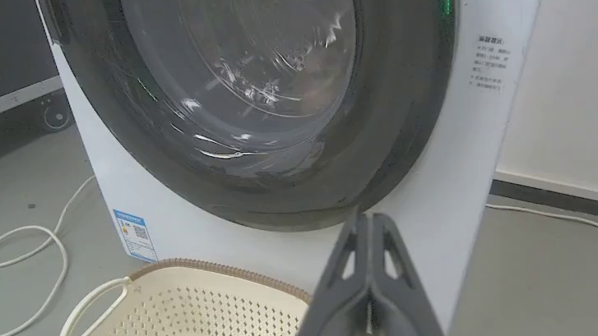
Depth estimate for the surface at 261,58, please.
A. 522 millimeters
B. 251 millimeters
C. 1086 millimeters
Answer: A.
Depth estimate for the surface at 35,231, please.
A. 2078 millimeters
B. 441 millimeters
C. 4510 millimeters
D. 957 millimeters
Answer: D.
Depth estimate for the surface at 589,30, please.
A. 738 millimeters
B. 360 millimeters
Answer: A.
